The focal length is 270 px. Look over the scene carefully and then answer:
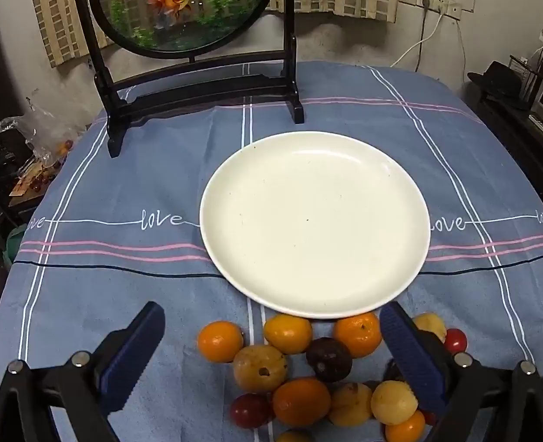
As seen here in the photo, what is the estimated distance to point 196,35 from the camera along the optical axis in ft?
1.155

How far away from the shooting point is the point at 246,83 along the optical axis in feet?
1.445

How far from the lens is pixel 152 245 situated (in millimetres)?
293

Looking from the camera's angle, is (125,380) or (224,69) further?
(224,69)

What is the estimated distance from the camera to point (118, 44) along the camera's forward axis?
0.319 m

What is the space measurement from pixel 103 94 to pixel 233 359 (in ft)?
1.519

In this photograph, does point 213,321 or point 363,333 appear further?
point 213,321

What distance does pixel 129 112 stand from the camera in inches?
17.11

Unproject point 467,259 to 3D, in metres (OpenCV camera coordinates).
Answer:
(0.240, 0.045, 0.261)

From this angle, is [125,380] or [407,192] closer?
[125,380]

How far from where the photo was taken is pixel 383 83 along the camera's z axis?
50.2cm

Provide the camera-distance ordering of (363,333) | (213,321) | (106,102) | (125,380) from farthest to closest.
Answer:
(106,102), (213,321), (363,333), (125,380)

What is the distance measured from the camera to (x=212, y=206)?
0.294m

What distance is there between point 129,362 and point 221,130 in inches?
15.95

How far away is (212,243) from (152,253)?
0.086 m

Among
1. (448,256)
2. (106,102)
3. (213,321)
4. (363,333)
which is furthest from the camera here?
(106,102)

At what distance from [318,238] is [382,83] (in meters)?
0.437

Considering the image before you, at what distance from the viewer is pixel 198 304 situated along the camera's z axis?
0.249m

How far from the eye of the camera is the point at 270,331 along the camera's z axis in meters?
0.212

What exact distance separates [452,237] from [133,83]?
1.825 feet

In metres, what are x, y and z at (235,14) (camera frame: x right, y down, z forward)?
(-0.057, -0.333, 0.334)

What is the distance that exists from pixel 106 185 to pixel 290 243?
300mm

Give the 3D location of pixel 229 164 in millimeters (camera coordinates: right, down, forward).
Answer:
(-52, -71, 326)
